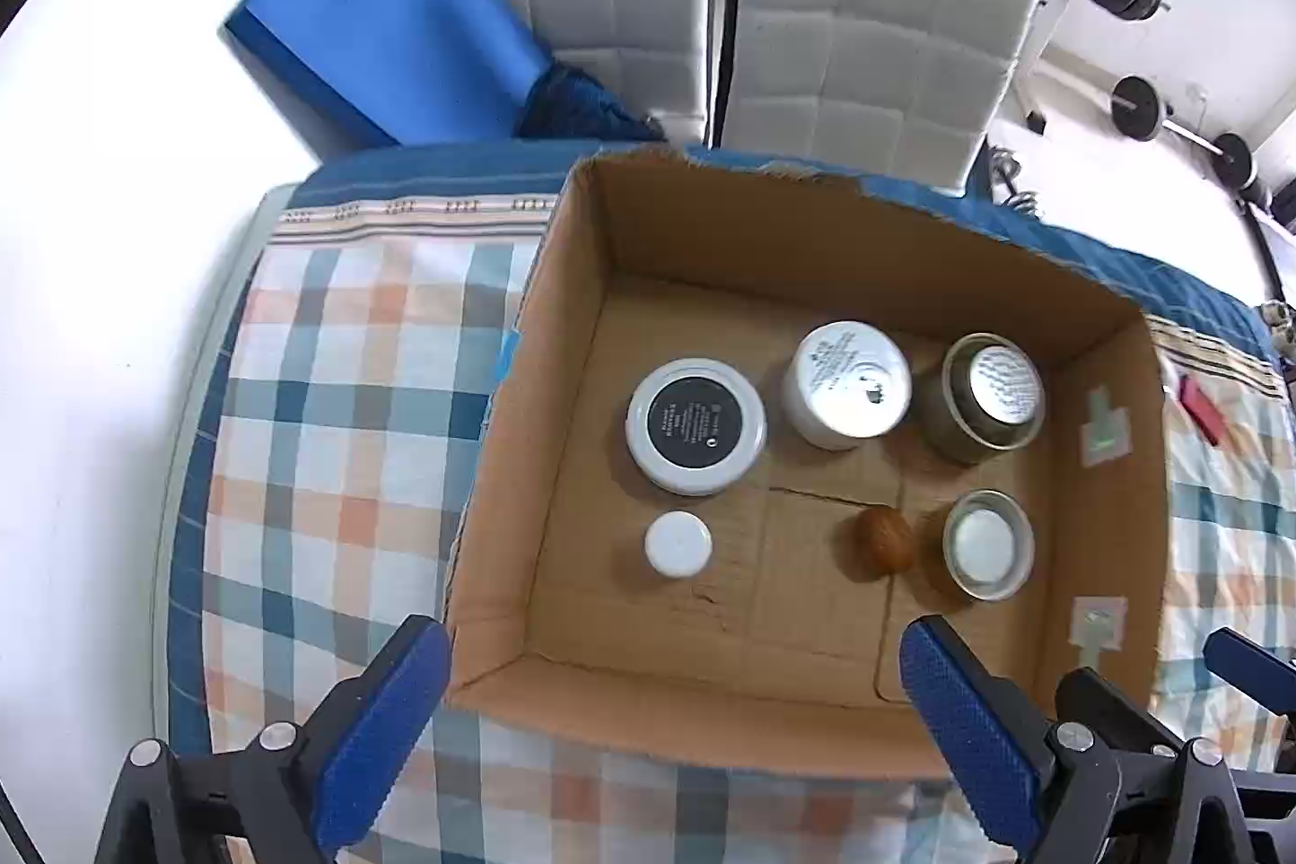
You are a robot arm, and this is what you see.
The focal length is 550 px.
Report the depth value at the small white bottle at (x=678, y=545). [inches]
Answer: 10.1 in
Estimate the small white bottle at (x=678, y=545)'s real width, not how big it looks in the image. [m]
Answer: 0.032 m
